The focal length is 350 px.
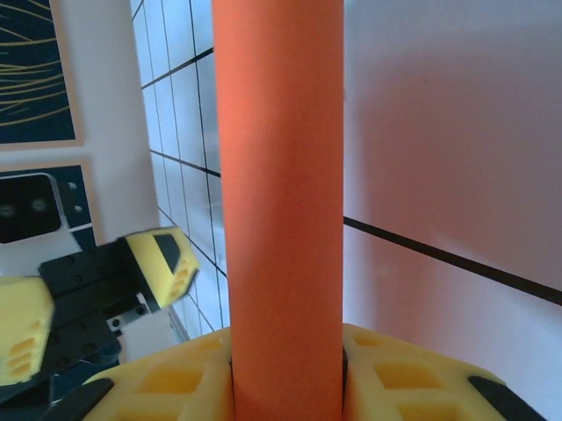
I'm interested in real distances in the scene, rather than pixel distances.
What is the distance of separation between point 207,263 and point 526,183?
13.28 inches

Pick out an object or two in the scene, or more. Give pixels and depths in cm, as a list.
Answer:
- paper (279, 175): 4.9 cm

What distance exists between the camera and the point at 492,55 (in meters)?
0.094

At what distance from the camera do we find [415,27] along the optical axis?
0.113m

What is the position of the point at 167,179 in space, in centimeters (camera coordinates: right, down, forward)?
(-16.7, -5.1, 51.0)

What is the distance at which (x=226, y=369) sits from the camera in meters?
0.069

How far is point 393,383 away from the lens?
72 millimetres

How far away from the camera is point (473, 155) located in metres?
0.103

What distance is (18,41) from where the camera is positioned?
516 mm

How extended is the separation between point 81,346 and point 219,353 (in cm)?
19.4

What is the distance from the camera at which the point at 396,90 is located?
0.124 m

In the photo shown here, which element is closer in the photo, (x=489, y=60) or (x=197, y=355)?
(x=197, y=355)

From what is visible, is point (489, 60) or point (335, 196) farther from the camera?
point (489, 60)

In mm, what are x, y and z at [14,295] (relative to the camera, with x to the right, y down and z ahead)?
(-119, 36, 153)

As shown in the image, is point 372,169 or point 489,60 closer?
point 489,60

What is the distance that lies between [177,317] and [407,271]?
58.0 centimetres

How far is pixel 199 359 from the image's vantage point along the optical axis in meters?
0.072

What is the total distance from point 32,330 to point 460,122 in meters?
0.194
